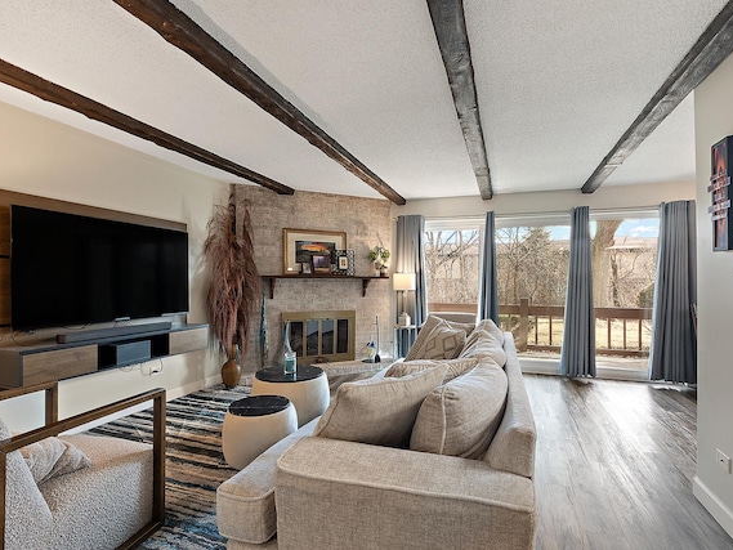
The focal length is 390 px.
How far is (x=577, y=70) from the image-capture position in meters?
2.20

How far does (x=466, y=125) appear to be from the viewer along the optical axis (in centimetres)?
284

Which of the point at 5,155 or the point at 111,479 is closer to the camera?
the point at 111,479

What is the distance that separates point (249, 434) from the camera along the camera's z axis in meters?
2.33

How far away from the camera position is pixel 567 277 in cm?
503

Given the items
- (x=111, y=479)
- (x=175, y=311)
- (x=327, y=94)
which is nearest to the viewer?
(x=111, y=479)

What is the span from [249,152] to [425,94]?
1882 millimetres

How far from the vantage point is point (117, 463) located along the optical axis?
1794mm

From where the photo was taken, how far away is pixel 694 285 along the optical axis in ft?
14.4

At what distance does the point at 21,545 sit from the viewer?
4.50 feet

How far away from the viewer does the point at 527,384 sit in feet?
15.0

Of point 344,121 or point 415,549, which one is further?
point 344,121

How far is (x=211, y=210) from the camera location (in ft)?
15.2

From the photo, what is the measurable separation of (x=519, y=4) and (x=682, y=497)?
277 centimetres

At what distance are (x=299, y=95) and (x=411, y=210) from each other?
132 inches

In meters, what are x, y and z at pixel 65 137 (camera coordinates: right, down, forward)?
(-2.35, -1.08, 3.14)

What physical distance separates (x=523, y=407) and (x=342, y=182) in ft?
12.4

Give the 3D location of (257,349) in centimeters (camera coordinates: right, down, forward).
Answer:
(-136, 93, 493)

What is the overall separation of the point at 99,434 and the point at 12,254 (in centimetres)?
149

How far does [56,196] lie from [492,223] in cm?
462

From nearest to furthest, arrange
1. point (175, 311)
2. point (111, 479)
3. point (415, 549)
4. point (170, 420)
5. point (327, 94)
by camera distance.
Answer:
1. point (415, 549)
2. point (111, 479)
3. point (327, 94)
4. point (170, 420)
5. point (175, 311)

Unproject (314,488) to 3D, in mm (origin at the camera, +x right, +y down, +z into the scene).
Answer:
(-154, 646, 1187)

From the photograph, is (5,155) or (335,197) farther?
(335,197)
